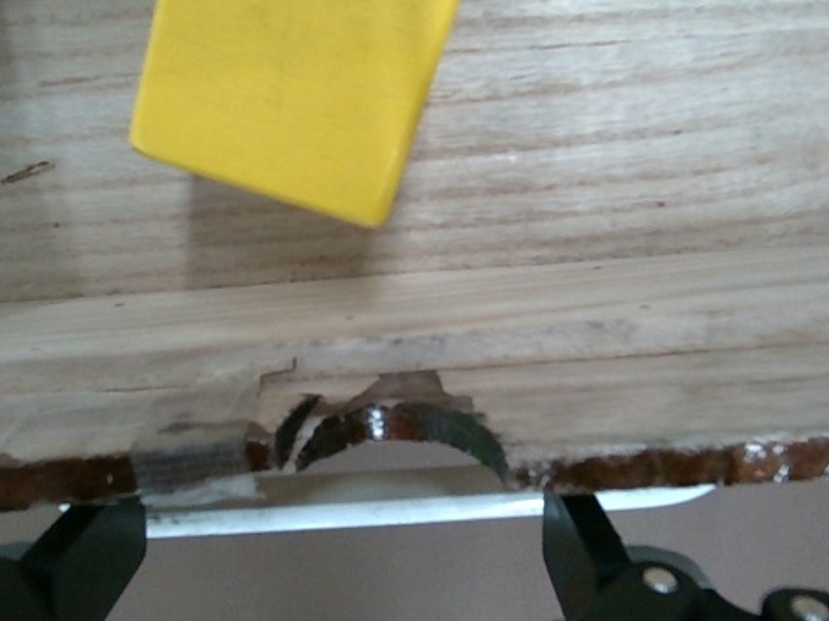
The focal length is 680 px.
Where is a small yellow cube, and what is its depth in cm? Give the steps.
Location: (300, 32)
Opposite edges: (156, 9), (425, 99)
Span in the image = √((425 - 156)² + (99 - 9)²) = 284 px
True span ≈ 4.8 cm
Depth = focal length × true span / span in the image = 680 × 4.8 / 284 = 11.5 cm
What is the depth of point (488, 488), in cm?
14.1
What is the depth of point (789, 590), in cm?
10.1
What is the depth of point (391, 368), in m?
0.142
